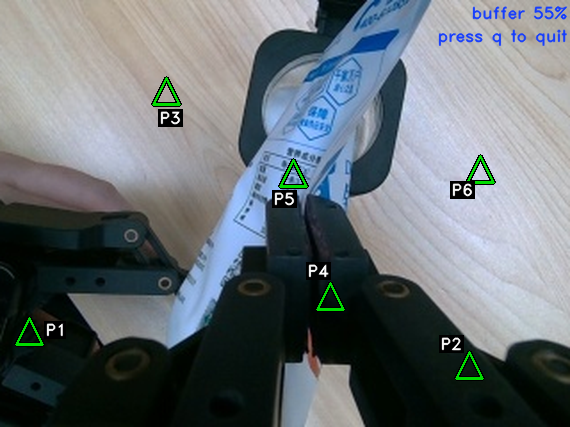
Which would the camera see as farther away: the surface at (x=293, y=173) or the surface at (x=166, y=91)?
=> Looking at the surface at (x=293, y=173) and the surface at (x=166, y=91), the one further back is the surface at (x=166, y=91).
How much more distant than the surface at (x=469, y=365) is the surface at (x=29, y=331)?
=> The distance from the camera to the surface at (x=29, y=331) minus the distance to the surface at (x=469, y=365) comes out to 9.3cm.
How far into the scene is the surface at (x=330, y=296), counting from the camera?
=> Relative to the camera, the surface at (x=330, y=296) sits at a depth of 8.0cm.
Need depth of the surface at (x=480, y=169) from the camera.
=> The camera is separated from the surface at (x=480, y=169) by 26.7cm.
